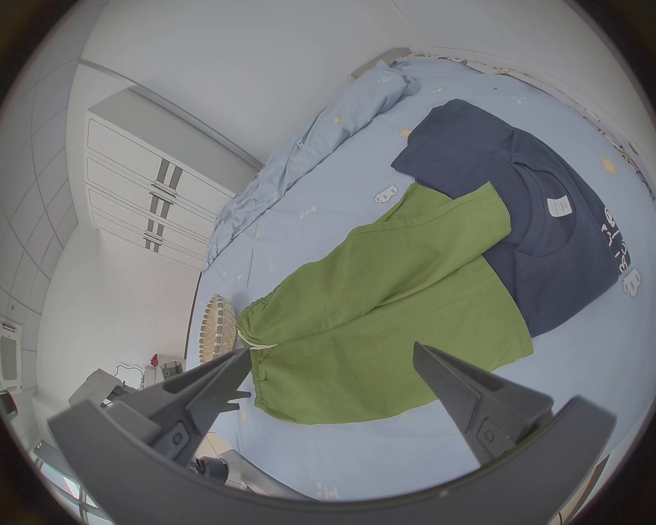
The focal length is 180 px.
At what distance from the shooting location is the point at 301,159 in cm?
59.4

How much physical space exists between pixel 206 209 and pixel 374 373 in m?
1.706

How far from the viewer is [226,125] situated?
3.807ft

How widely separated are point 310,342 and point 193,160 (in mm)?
1510

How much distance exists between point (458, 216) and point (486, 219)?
0.133ft

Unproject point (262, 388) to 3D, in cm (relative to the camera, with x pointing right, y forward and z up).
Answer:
(-14.3, 32.9, -27.9)

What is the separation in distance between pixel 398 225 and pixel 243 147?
1.744 m

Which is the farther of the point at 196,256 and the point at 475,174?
the point at 196,256

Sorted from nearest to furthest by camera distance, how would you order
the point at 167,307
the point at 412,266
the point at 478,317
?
the point at 478,317 < the point at 412,266 < the point at 167,307

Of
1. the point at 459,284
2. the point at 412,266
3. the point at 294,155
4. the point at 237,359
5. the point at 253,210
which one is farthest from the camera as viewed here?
the point at 253,210

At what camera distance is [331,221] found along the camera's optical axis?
41.0 cm

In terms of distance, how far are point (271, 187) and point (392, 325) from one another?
0.689 meters

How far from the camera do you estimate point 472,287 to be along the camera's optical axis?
0.177 meters

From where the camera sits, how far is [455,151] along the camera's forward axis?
24.3cm

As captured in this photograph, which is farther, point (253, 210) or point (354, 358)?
point (253, 210)

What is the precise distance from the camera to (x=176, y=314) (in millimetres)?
2628

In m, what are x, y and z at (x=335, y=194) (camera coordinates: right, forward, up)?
(0.020, 0.443, 0.179)

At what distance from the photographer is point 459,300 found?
0.602ft

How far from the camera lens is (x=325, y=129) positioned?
534 mm

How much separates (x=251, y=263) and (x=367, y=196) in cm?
47.6

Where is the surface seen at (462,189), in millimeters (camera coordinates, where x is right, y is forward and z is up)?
(209, 220, 113)

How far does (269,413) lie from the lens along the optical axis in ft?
0.959

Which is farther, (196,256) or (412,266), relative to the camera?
(196,256)
